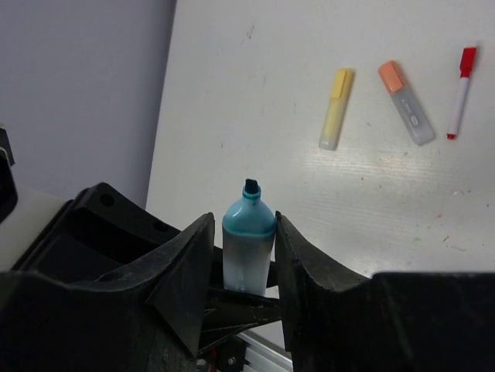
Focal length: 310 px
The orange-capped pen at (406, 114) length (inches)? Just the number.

4.6

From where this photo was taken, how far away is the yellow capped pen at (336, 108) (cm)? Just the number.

44.3

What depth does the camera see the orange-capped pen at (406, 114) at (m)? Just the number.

0.382

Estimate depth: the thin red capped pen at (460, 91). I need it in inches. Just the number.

13.9

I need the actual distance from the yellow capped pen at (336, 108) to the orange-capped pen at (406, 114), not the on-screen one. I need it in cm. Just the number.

9.7

